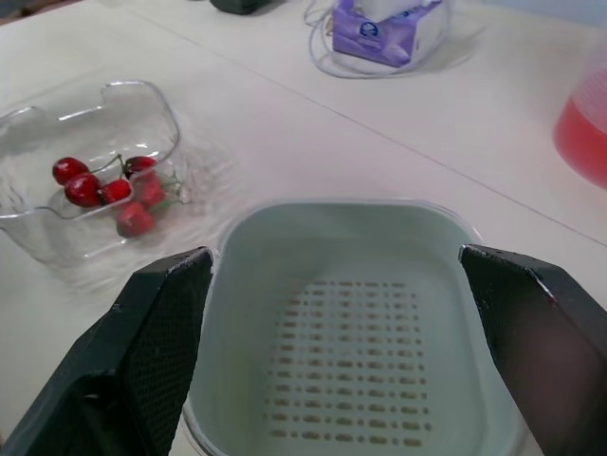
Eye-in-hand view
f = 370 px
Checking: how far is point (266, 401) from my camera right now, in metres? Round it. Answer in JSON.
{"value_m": 0.21}
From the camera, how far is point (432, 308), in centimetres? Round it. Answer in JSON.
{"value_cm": 22}
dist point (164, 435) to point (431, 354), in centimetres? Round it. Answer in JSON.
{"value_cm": 18}
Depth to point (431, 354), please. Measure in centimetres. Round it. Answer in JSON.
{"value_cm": 21}
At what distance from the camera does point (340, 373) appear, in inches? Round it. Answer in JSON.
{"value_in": 8}
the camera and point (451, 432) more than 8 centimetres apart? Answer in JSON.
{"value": true}
